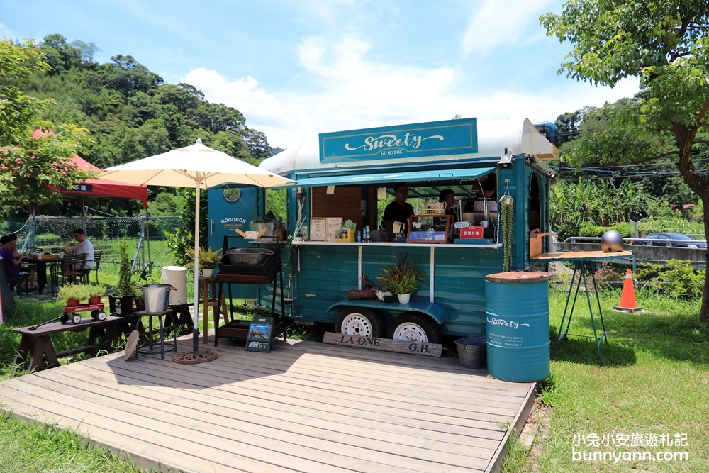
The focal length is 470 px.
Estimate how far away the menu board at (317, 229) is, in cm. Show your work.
Endpoints: (317, 217), (317, 241)
Physical size ≈ 31.6 cm
Apparent size = 241 - 217 = 24 px
Depth = focal length * physical size / apparent size = 470 * 31.6 / 24 = 618.8 cm
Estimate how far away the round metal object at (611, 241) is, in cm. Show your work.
Endpoints: (600, 241), (623, 241)
Physical size ≈ 26.3 cm
Apparent size = 623 - 600 = 23 px
Depth = focal length * physical size / apparent size = 470 * 26.3 / 23 = 537.4 cm
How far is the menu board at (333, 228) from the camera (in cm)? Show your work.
Endpoints: (333, 217), (333, 241)
Physical size ≈ 32.2 cm
Apparent size = 241 - 217 = 24 px
Depth = focal length * physical size / apparent size = 470 * 32.2 / 24 = 630.6 cm
